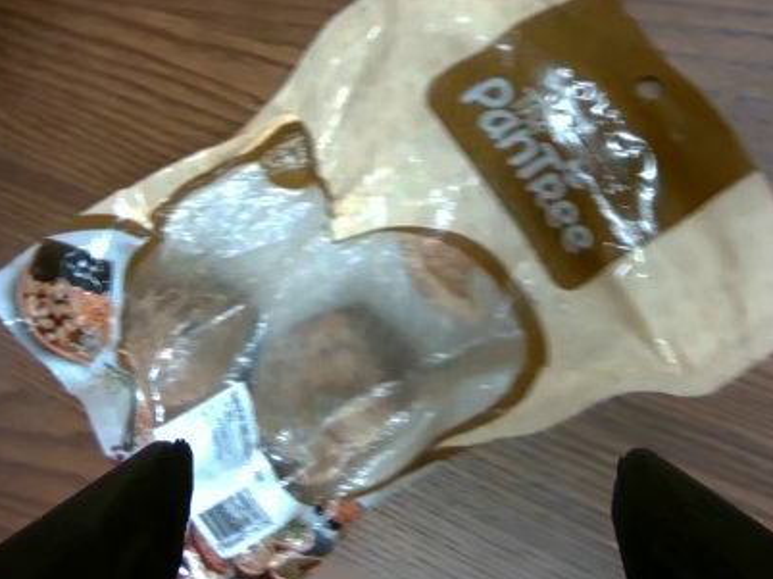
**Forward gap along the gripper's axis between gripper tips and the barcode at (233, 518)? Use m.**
0.075 m

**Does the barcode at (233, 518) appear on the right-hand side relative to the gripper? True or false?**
False

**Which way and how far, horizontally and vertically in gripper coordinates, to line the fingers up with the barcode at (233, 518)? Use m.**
Left by 0.056 m, down by 0.092 m

